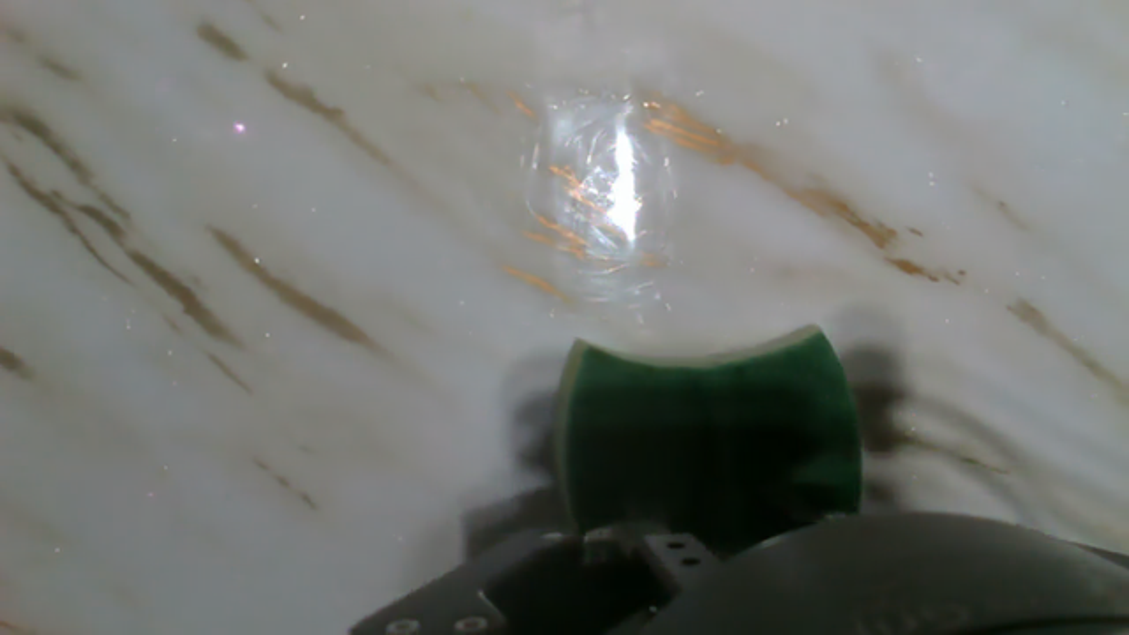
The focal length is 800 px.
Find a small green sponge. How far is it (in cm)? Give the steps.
Position in the image: (708, 443)
Endpoints: (557, 453), (858, 434)
Apparent span = √((858 − 557)² + (453 − 434)²) = 302 px
Real span ≈ 10.0 cm
Depth = focal length × real span ÷ apparent span = 800 × 10.0 ÷ 302 = 26.5 cm
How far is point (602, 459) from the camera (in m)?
0.264
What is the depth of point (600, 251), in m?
0.289
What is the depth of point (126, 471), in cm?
29.1
